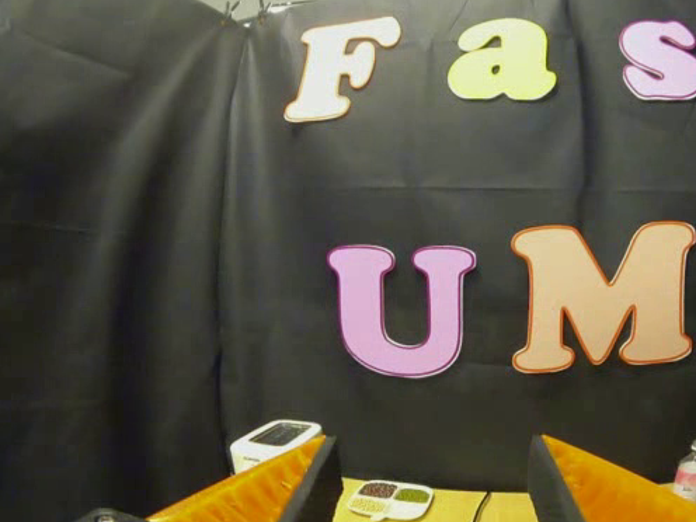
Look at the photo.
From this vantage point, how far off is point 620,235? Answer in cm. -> 66.4 cm
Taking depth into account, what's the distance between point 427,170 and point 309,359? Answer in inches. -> 19.7 in
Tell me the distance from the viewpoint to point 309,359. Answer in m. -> 0.926 m
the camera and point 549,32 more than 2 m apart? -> no
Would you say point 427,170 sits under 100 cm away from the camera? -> yes
